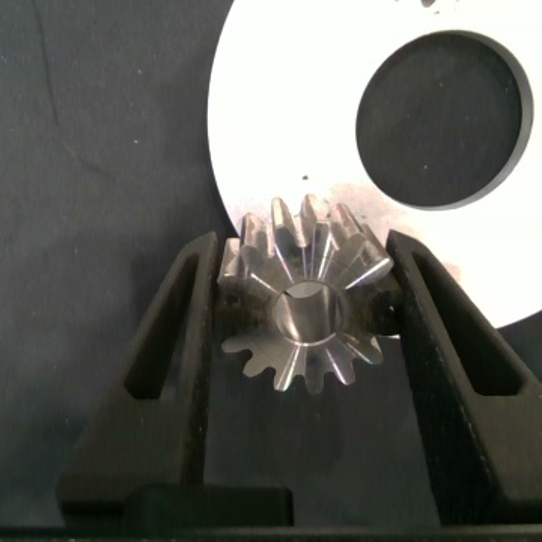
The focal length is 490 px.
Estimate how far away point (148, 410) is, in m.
0.073
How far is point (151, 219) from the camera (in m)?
0.161
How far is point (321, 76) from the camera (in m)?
0.136
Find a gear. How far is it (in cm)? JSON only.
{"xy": [306, 262], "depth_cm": 10.6}
